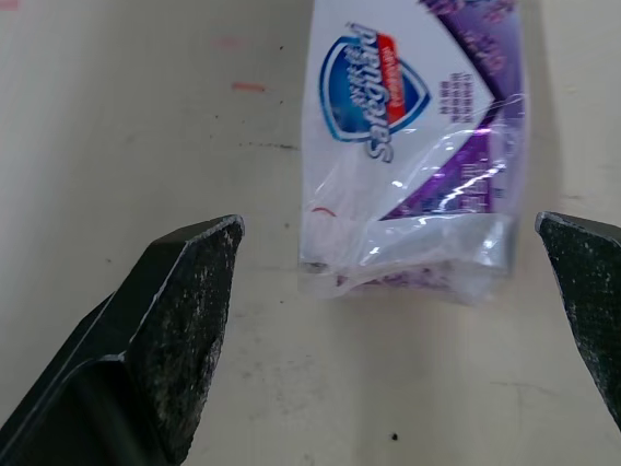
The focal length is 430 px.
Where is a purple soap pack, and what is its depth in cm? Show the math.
Location: (413, 118)
Edge pixels: (303, 118), (527, 122)
Size in the image = sqrt((527 - 303)^2 + (122 - 118)^2) = 224 px
Real size ≈ 6.1 cm
Depth = focal length * real size / size in the image = 430 * 6.1 / 224 = 11.7 cm
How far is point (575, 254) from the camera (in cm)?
8.7
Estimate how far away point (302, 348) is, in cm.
12.4
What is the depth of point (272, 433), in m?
0.117
